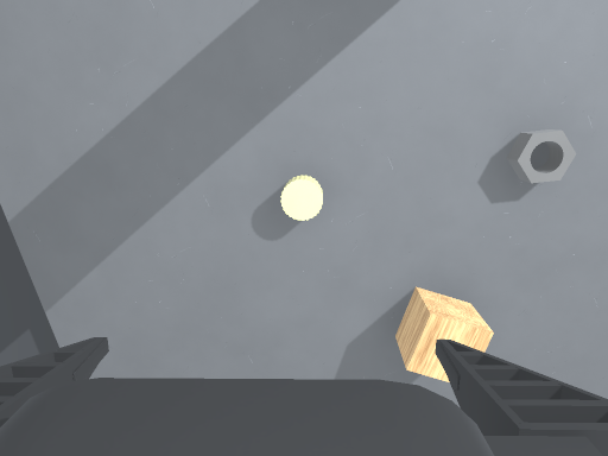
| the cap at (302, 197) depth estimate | 13.2 inches. |
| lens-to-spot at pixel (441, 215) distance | 14.1 inches. |
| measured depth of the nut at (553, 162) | 13.1 inches. |
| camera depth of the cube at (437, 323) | 12.9 inches. |
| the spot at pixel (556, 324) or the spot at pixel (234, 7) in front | The spot at pixel (234, 7). |
